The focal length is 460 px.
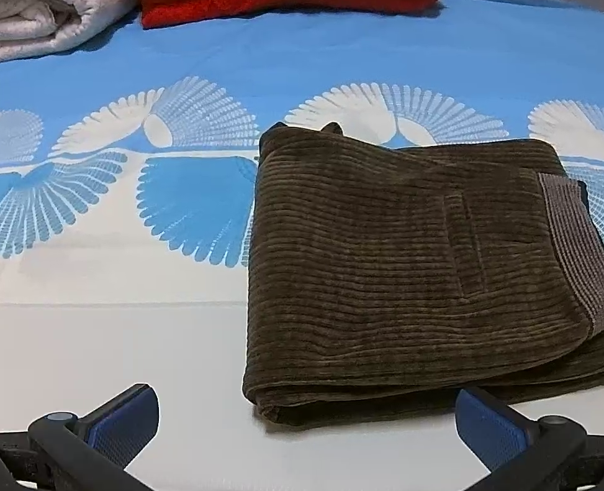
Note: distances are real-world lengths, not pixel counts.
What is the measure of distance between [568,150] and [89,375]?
0.583 metres

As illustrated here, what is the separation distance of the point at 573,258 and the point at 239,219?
296 mm

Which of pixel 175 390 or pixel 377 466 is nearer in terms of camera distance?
pixel 377 466

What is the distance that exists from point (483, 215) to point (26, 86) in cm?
76.2

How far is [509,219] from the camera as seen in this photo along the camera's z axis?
340mm

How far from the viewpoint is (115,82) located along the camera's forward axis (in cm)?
64.6

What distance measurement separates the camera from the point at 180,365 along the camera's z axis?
33.5 cm

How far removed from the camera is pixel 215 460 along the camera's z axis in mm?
283

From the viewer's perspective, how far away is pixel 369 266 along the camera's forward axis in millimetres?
324

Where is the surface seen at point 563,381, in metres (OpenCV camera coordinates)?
(0.199, 0.100, 0.300)

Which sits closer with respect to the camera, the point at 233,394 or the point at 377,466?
the point at 377,466

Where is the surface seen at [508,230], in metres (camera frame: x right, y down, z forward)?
(0.160, -0.014, 0.335)

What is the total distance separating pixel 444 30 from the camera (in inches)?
29.47

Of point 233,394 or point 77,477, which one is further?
point 233,394

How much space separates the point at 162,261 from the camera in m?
0.404

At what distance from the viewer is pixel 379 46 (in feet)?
2.271

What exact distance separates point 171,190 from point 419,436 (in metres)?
0.339

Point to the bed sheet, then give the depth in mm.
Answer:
(11, 335), 351 mm
